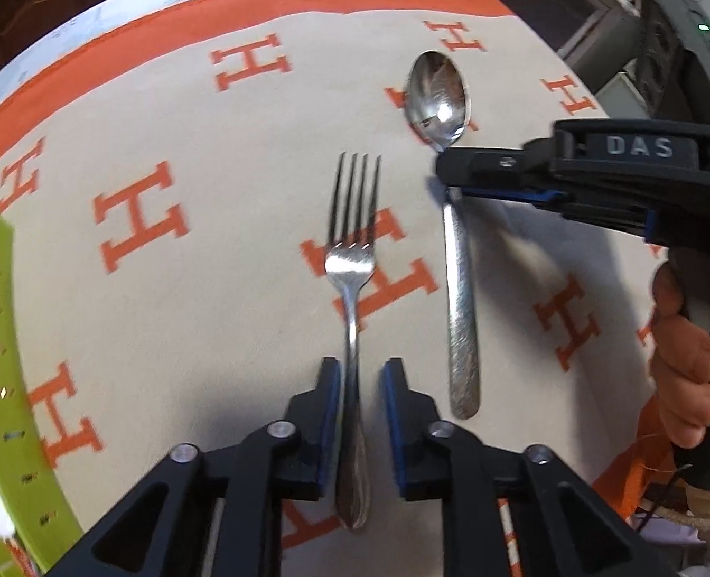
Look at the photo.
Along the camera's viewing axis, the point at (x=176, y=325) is 4.7in out.
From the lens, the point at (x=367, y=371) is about 5.2in away.
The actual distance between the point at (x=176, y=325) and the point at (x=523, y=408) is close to 6.5in.
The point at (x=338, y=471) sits 4.7in from the camera.
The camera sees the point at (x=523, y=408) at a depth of 5.5in.
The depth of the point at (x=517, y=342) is 5.8in.
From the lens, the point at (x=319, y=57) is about 6.5in away.
